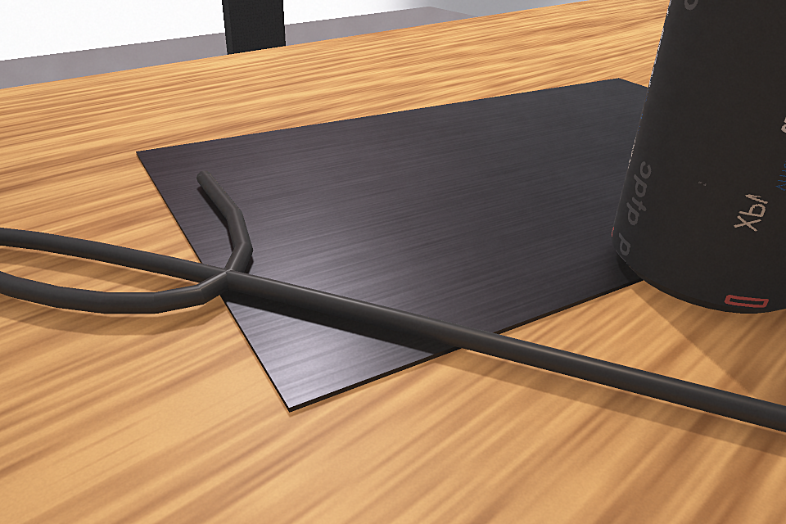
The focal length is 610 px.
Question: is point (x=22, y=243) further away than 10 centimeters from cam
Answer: Yes.

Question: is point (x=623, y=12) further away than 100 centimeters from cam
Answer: No.

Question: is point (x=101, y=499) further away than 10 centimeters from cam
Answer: Yes.

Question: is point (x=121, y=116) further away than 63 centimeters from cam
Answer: No.

